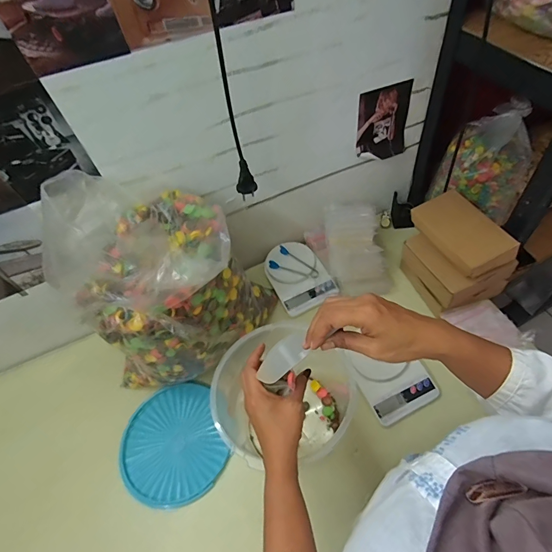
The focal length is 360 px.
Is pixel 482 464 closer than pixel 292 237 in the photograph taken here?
Yes

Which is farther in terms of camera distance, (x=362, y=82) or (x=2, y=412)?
(x=2, y=412)

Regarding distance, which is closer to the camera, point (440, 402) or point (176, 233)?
point (176, 233)

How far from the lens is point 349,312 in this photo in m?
0.357

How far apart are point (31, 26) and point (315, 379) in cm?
66.5

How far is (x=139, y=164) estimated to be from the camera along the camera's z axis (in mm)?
622

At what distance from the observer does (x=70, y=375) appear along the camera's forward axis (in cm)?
82.0

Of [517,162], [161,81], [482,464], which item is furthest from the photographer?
[517,162]

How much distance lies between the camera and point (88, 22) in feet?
1.495

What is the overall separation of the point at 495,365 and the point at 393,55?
539 millimetres

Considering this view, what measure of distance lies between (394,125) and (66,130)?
59.0cm

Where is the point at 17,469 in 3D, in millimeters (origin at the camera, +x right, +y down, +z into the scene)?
(-494, 373, 736)

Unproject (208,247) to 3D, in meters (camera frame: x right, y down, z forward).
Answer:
(-0.098, -0.042, 0.546)

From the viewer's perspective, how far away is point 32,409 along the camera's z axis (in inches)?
30.41

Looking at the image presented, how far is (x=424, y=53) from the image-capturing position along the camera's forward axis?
646mm

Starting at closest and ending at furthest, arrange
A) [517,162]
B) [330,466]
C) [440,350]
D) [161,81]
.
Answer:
[440,350]
[161,81]
[330,466]
[517,162]

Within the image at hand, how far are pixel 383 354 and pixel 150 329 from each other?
341 mm

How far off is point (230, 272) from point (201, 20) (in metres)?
0.352

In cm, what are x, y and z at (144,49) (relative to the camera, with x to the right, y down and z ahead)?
(-17.2, -29.9, 49.6)

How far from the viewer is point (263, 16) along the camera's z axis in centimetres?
51.2

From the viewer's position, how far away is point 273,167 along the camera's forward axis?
0.720 meters

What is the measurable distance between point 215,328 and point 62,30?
0.439 metres

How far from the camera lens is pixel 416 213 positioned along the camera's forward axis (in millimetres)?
729
